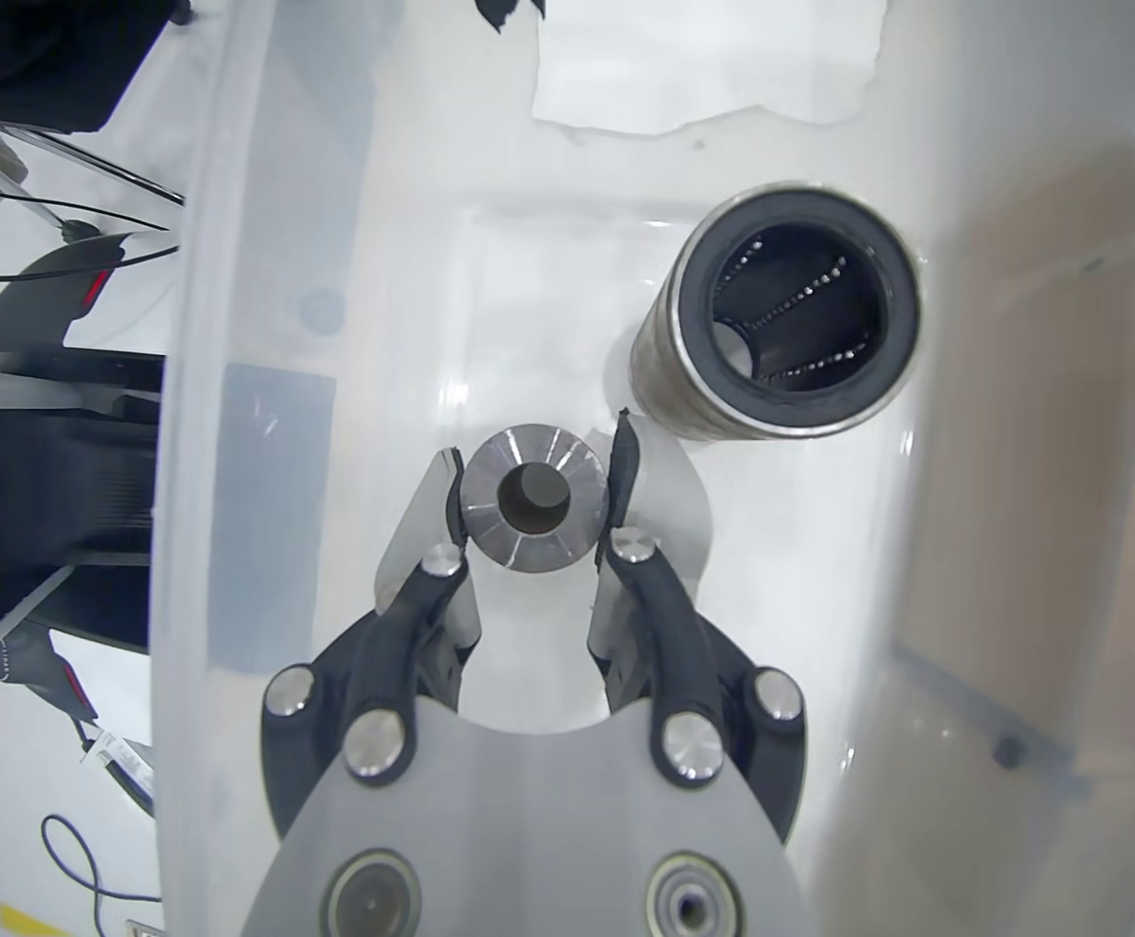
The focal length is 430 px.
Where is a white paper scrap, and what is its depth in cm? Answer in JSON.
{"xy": [700, 63], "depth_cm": 14.9}
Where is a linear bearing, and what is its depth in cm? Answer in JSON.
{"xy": [780, 320], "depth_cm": 11.9}
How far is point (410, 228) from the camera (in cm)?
15.7
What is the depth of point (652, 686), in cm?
6.6
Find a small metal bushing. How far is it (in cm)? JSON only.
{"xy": [495, 531], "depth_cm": 10.5}
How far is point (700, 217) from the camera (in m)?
0.148
